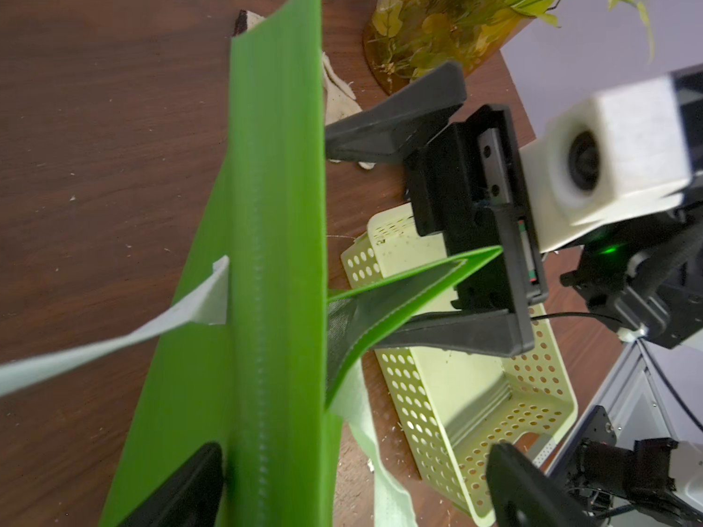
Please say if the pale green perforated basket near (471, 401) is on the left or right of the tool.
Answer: right
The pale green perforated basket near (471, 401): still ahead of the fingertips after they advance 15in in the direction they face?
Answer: No
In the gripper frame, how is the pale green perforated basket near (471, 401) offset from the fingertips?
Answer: Right by 6.3in, down by 9.8in, forward by 9.3in
